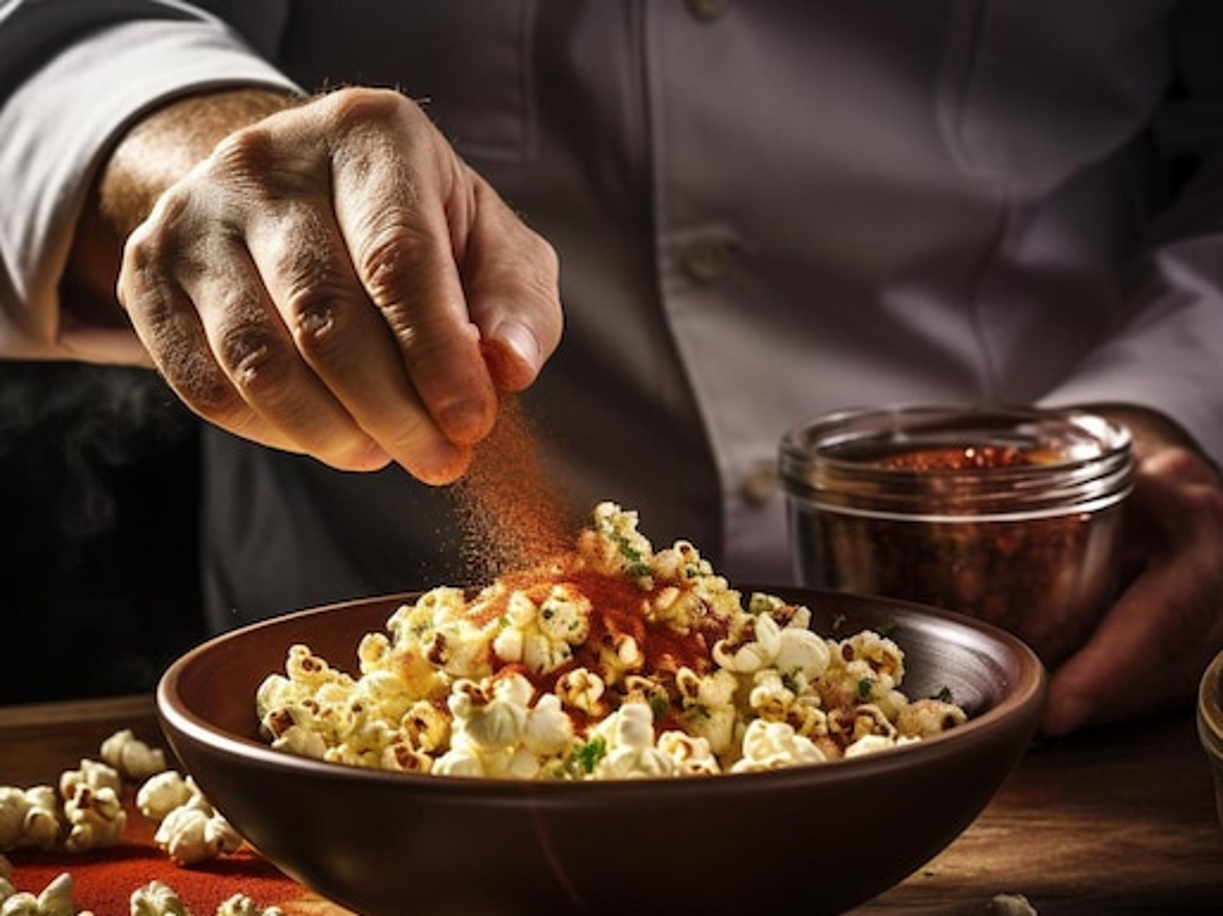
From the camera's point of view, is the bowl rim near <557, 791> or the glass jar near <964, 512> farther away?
glass jar
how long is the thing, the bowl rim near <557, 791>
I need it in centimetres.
18.3
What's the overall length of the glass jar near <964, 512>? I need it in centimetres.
9.1
